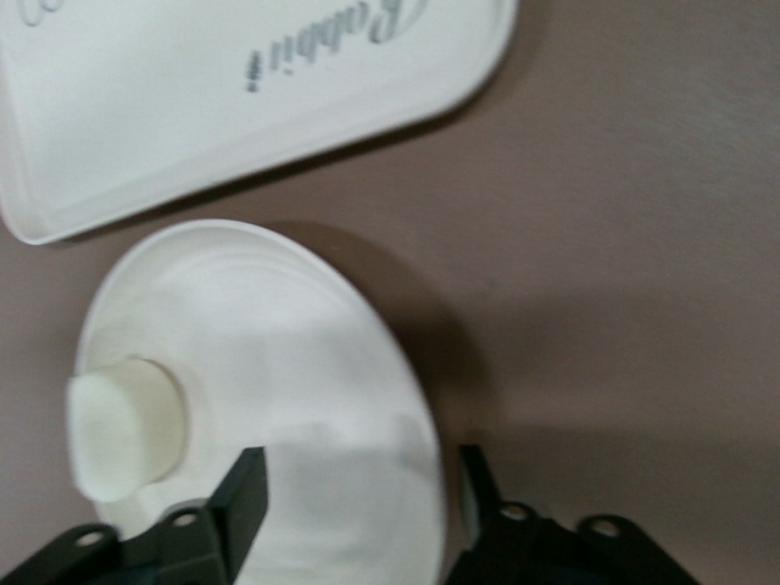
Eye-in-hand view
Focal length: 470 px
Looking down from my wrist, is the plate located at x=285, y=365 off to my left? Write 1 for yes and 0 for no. 1
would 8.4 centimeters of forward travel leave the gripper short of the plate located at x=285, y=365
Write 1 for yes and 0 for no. 0
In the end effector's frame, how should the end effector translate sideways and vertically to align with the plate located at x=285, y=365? 3.4 centimeters left, then 2.5 centimeters up
